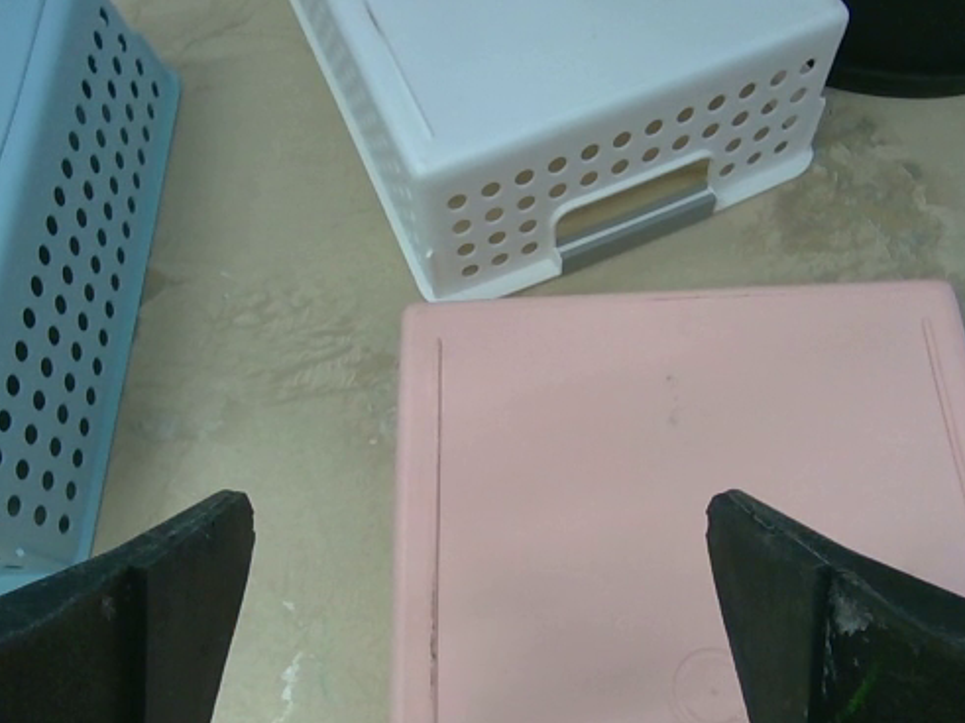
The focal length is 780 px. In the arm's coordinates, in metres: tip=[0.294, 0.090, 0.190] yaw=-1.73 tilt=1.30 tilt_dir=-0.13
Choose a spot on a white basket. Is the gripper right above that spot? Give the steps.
White basket: at (517, 87)
Where the gripper would land: (512, 598)
Error right in the image: about 0.007 m
Error up in the image: about 0.199 m
Image right, in the arm's axes = (cos(yaw), sin(yaw)) = (cos(-1.73), sin(-1.73)) = (-0.159, -0.987)
Image up, in the arm's axes = (-sin(yaw), cos(yaw)) = (0.987, -0.159)
Move = error right * image right + error up * image up = 0.007 * (-0.159, -0.987) + 0.199 * (0.987, -0.159) = (0.195, -0.039) m
Goal = tip + move = (0.294, 0.090) + (0.195, -0.039) = (0.489, 0.051) m
Distance to move = sqrt(0.195^2 + (-0.039)^2) = 0.199 m
Lined up (within 0.02 m)? 0.199 >= 0.02, so no
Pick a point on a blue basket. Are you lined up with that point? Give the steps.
Blue basket: at (10, 111)
Where the gripper would land: (512, 598)
Error right in the image: about -0.206 m
Error up in the image: about 0.205 m
Image right, in the arm's axes = (cos(yaw), sin(yaw)) = (cos(-1.73), sin(-1.73)) = (-0.159, -0.987)
Image up, in the arm's axes = (-sin(yaw), cos(yaw)) = (0.987, -0.159)
Move = error right * image right + error up * image up = -0.206 * (-0.159, -0.987) + 0.205 * (0.987, -0.159) = (0.235, 0.171) m
Goal = tip + move = (0.294, 0.090) + (0.235, 0.171) = (0.529, 0.261) m
Distance to move = sqrt(0.235^2 + 0.171^2) = 0.291 m
Lined up (within 0.02 m)? 0.291 >= 0.02, so no
